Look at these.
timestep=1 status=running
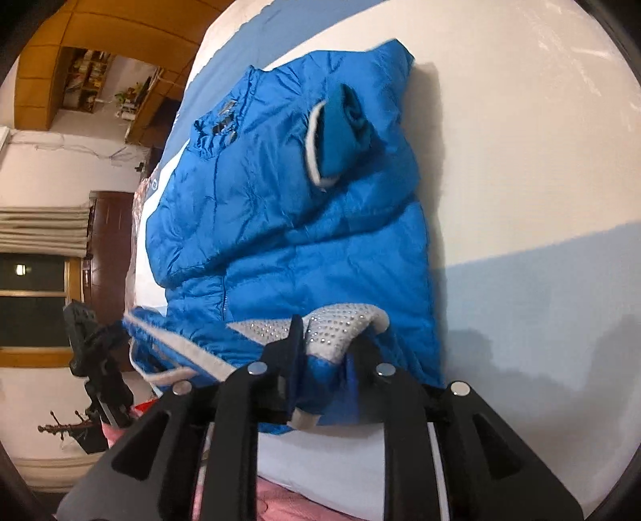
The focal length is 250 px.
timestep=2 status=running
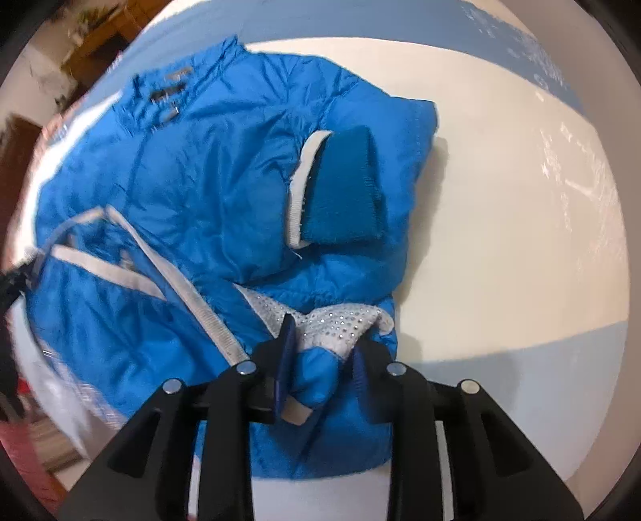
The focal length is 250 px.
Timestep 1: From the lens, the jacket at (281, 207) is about 7.5 in away.
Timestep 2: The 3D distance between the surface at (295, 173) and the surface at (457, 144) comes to 4.6 in.
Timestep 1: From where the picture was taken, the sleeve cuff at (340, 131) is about 5.9 in away.
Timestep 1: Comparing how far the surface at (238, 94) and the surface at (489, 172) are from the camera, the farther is the surface at (238, 94).
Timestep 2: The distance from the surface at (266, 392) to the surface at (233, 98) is 8.4 in.
